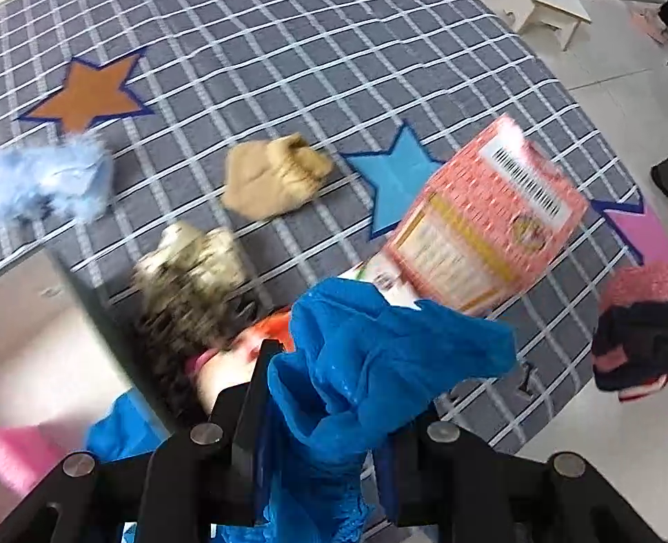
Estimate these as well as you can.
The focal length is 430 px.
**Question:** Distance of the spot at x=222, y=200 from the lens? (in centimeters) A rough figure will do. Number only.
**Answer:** 34

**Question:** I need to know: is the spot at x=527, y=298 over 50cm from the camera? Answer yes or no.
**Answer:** no

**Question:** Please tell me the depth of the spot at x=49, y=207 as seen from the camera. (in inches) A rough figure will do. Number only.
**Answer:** 12

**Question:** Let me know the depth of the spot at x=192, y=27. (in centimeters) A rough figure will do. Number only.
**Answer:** 40

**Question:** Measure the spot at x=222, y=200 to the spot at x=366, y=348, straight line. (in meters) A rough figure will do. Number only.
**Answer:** 0.28

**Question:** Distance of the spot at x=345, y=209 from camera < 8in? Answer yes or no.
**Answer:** no

